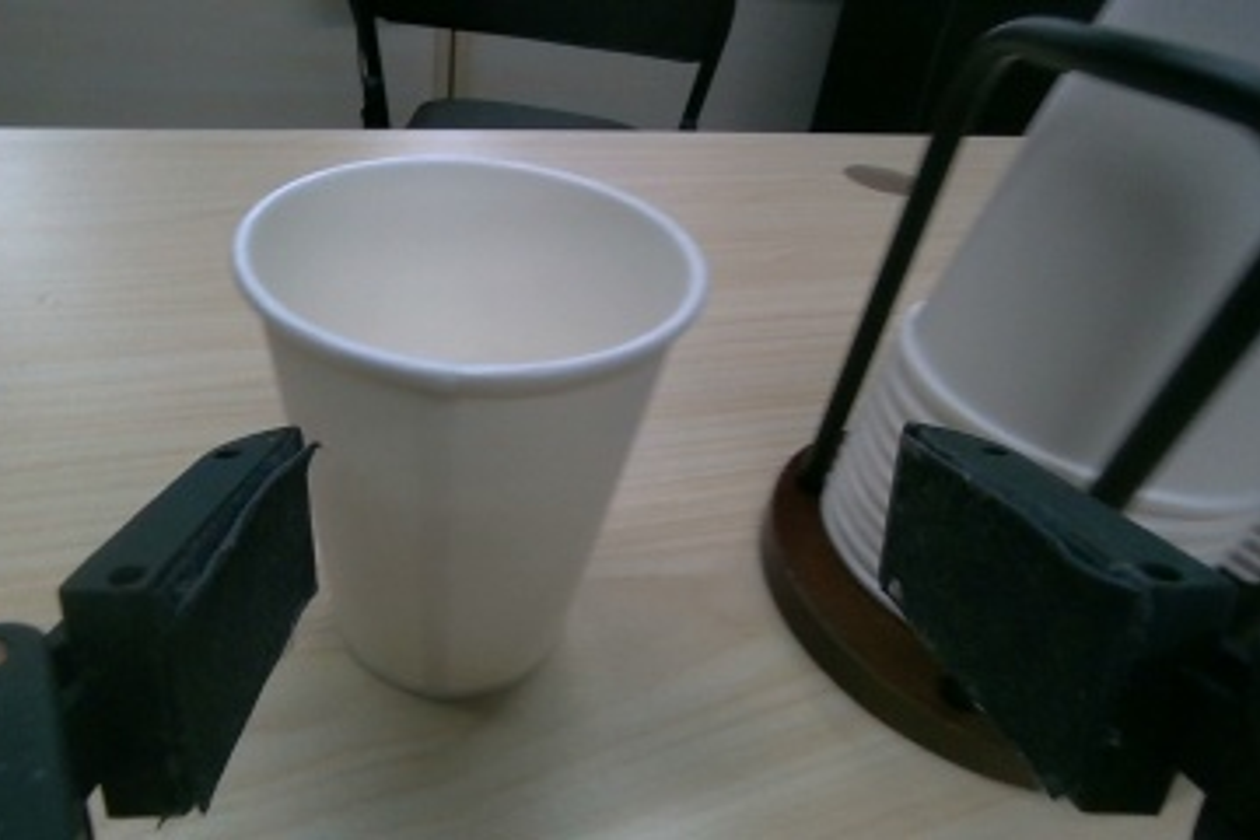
How long do you think the cup near (477, 288) is? Use a full sentence. The estimate for the length of the cup near (477, 288) is 9.2 cm.
Can you estimate how wide the cup near (477, 288) actually is? Use a full sentence. Side to side, the width of the cup near (477, 288) is about 6.0 cm.
